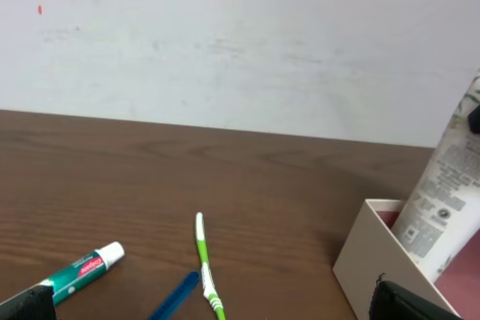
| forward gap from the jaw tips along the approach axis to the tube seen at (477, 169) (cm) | 12.4 |
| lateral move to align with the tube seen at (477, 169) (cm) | right 17.5 |
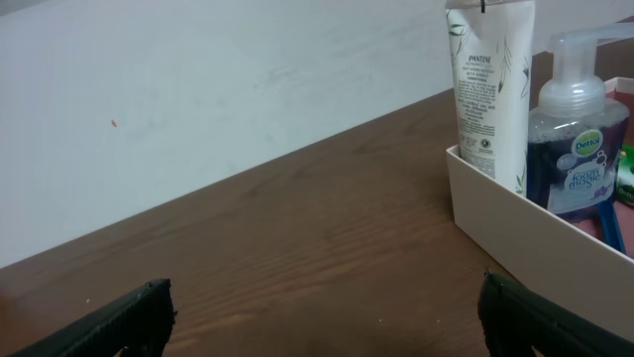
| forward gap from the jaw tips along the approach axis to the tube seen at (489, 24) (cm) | 16.8 |
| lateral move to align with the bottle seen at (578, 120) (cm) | right 20.0 |
